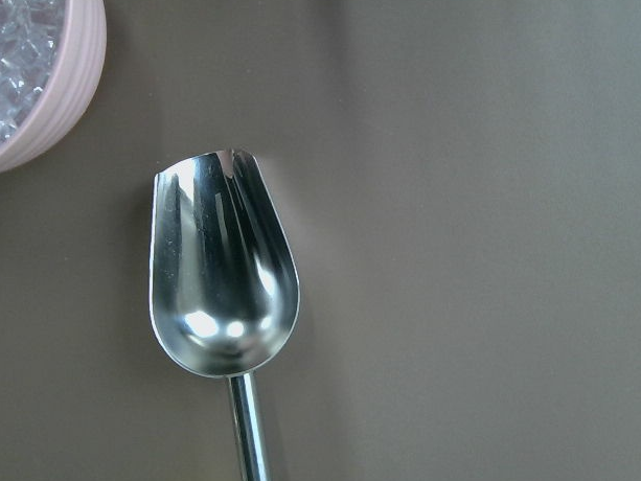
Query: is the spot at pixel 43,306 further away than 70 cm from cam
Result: no
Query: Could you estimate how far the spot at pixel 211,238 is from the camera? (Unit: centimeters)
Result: 31.6 cm
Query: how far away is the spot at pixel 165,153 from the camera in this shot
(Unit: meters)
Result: 0.338 m
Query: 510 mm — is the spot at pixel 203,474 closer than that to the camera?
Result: yes
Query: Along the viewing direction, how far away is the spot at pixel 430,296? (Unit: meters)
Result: 0.325 m
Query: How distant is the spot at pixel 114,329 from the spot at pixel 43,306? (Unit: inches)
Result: 2.3 in
